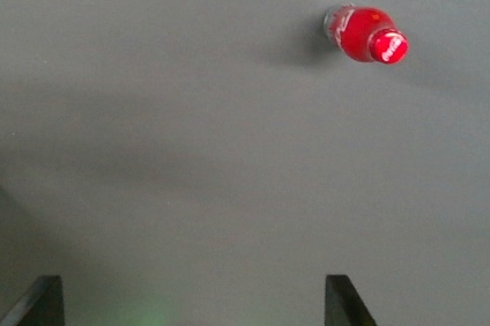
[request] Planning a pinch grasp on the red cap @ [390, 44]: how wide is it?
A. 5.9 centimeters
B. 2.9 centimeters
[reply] B. 2.9 centimeters
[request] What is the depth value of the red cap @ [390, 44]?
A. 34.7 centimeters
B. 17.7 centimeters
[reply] A. 34.7 centimeters
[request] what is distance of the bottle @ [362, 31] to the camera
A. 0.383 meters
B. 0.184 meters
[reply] A. 0.383 meters
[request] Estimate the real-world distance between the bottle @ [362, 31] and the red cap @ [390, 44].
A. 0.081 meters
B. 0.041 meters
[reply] B. 0.041 meters
